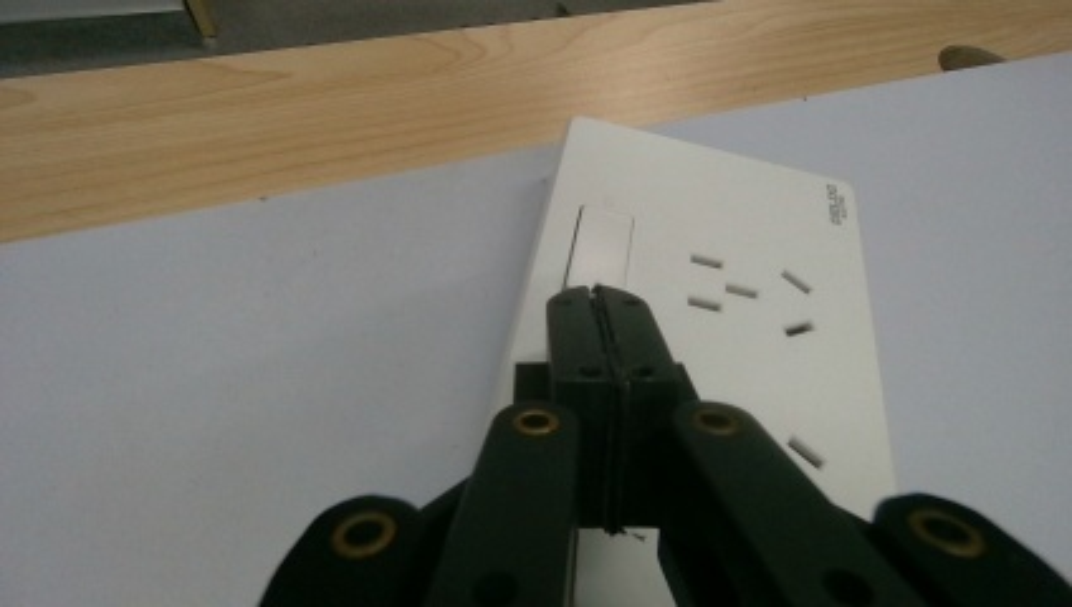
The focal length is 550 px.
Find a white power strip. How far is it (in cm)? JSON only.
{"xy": [699, 226], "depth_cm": 14.2}
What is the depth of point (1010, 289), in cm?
18.0
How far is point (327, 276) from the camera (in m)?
0.150
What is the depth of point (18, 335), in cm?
13.2
